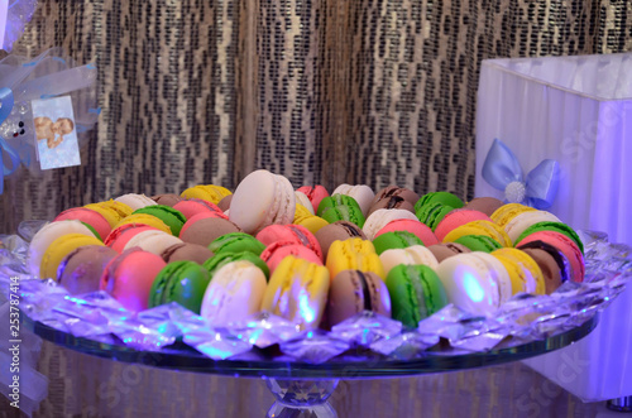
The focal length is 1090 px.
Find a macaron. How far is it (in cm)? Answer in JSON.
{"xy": [475, 282], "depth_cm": 63.0}
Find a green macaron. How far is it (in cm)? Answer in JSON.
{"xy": [554, 229], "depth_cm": 77.2}
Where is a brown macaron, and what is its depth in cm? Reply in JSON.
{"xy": [357, 296], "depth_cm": 61.1}
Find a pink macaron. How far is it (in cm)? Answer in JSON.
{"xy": [132, 278], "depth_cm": 63.5}
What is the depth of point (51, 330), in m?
0.64
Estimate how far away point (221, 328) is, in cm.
57.9
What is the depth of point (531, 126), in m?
1.15
